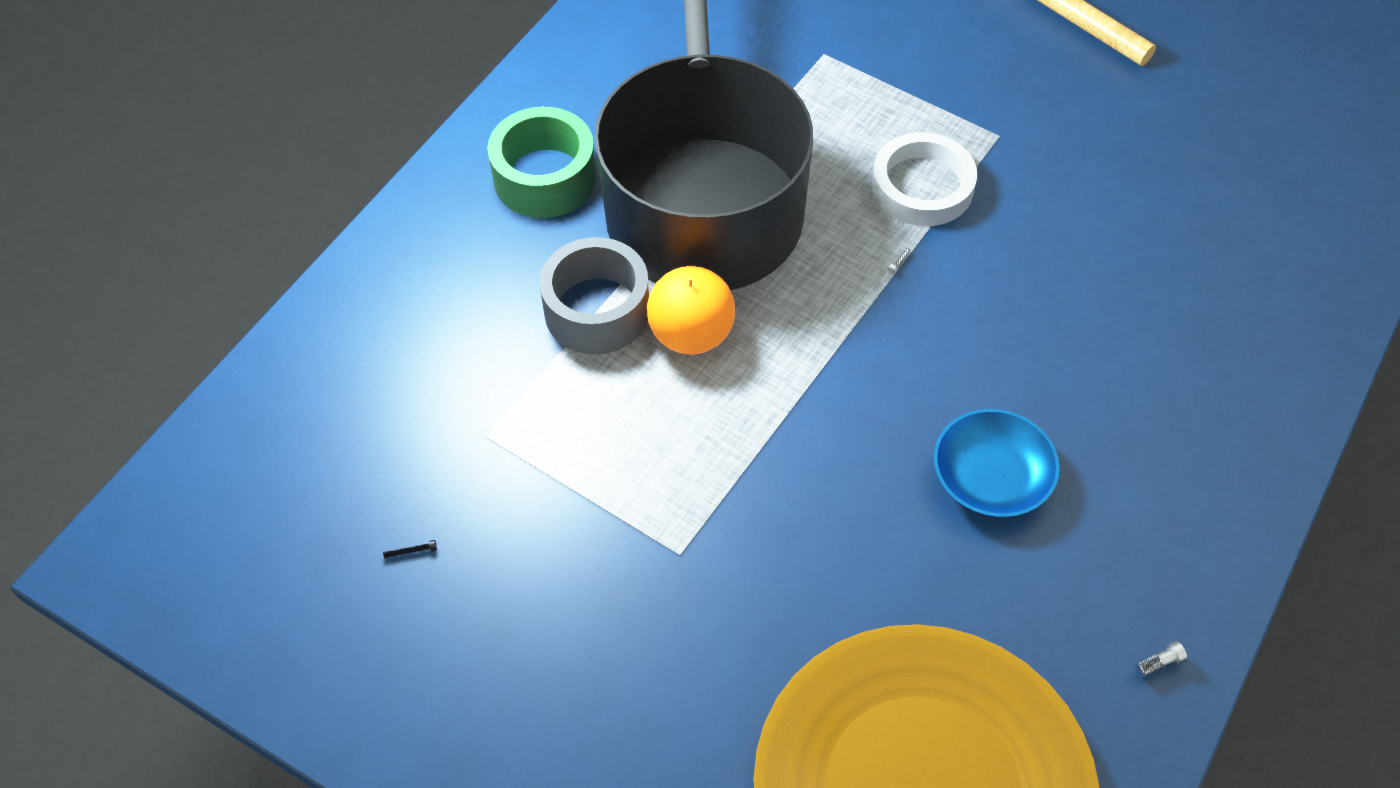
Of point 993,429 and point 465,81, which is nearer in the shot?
point 993,429

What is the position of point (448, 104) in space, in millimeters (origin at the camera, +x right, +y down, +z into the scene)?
(-401, -461, 2385)

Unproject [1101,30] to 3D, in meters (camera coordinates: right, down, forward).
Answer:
(0.422, -0.382, 1.573)

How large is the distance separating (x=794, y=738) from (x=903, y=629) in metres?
0.13

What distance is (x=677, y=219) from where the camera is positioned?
4.334ft

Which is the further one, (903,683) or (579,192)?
(579,192)

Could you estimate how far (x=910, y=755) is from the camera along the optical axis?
1163mm

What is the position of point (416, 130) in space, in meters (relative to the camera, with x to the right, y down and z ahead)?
(-0.446, -0.414, 2.355)

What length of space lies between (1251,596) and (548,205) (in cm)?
72.9

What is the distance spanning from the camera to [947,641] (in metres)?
1.20

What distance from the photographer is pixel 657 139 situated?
1.49 meters

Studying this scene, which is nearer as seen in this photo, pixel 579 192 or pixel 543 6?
pixel 579 192

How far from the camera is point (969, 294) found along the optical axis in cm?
141.0

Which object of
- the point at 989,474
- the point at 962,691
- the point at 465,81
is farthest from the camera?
the point at 465,81

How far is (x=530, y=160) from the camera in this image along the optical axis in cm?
150.6

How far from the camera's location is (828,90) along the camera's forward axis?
1.55 metres

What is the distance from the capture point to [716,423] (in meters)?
1.33

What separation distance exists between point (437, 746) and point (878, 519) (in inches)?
16.16

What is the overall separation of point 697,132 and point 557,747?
642 millimetres

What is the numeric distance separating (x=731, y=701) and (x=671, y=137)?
59.2cm

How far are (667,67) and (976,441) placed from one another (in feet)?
1.50

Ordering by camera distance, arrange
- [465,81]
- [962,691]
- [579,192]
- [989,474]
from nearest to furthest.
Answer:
[962,691] < [989,474] < [579,192] < [465,81]

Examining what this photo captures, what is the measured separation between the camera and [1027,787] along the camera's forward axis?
1.15m
